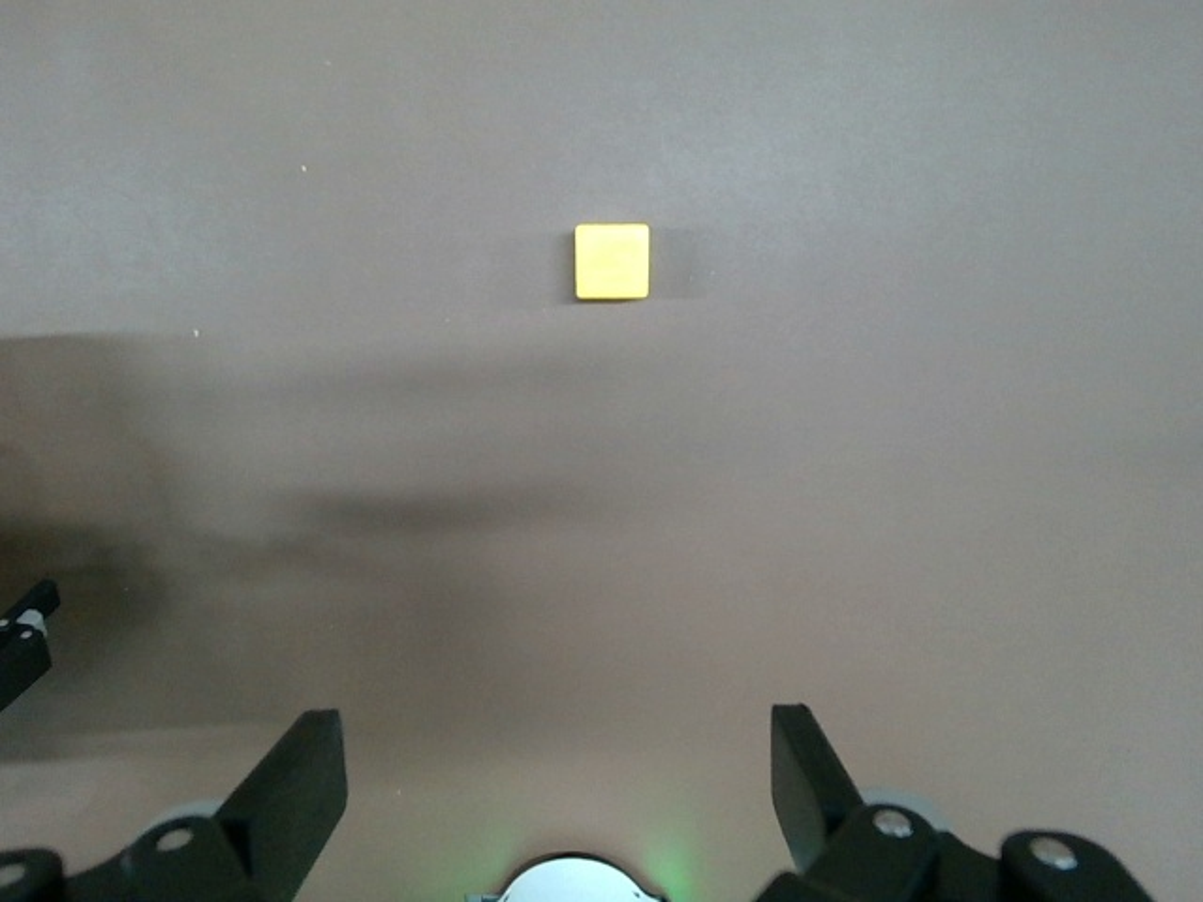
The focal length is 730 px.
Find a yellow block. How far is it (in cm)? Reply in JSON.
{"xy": [611, 248], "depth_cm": 50.6}
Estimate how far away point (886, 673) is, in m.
0.64
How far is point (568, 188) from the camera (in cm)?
53.7
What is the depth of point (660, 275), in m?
0.55
